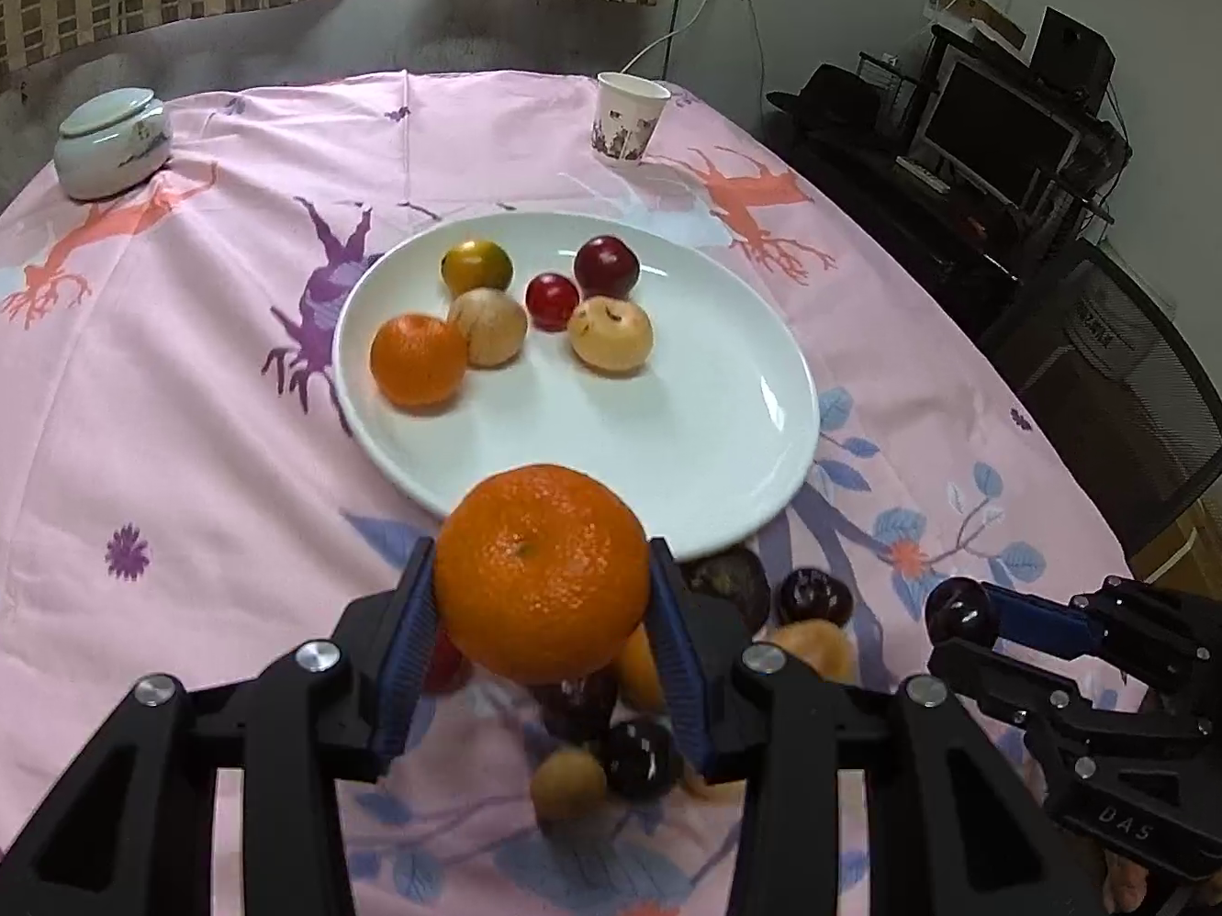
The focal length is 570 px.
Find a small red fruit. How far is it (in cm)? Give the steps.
Position in the image: (551, 297)
Endpoints: (535, 325), (564, 276)
Span in pixels = √((564 − 535)² + (325 − 276)²) = 57 px
Real span ≈ 3.3 cm
Distance from the camera = focal length × real span / span in pixels = 570 × 3.3 / 57 = 33.0 cm
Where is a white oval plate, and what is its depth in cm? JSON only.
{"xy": [710, 439], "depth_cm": 28.8}
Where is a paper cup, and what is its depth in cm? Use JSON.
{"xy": [628, 103], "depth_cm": 46.2}
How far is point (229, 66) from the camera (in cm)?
87.5
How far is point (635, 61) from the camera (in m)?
1.079
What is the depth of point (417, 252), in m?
0.324
